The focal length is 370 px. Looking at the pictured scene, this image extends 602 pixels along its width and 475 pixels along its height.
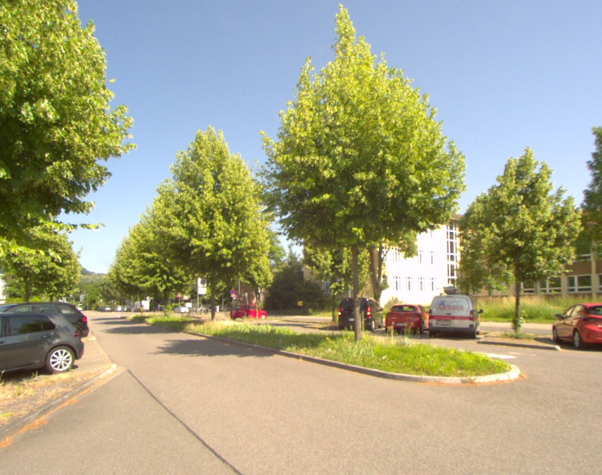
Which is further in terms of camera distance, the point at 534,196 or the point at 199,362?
the point at 534,196

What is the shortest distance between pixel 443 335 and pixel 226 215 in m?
11.8

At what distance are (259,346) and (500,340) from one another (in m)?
9.00

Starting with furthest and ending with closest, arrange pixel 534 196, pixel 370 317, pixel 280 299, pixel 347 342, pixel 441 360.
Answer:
pixel 280 299 → pixel 370 317 → pixel 534 196 → pixel 347 342 → pixel 441 360

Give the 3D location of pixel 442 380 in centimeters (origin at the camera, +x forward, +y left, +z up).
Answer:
(603, -242, -246)

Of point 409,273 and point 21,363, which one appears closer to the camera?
point 21,363

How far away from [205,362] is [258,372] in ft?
7.10

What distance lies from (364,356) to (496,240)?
8230 millimetres

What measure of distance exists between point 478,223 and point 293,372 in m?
9.47

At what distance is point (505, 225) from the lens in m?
14.1

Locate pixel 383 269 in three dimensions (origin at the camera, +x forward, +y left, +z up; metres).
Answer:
(44.31, -9.79, -4.05)

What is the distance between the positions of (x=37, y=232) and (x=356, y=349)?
22.8 ft

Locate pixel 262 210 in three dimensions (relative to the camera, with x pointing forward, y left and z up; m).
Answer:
(9.17, 0.97, 0.63)

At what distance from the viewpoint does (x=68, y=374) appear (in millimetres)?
7767

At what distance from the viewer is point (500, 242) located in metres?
13.3

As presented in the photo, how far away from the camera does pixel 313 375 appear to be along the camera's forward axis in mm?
7487

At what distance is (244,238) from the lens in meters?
17.4

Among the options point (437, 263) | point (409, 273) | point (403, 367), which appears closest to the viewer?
point (403, 367)

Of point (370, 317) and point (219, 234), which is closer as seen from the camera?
point (219, 234)

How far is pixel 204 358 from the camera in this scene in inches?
406

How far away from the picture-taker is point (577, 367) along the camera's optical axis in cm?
837

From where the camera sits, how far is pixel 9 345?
7074 mm

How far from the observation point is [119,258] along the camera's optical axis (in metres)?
36.2
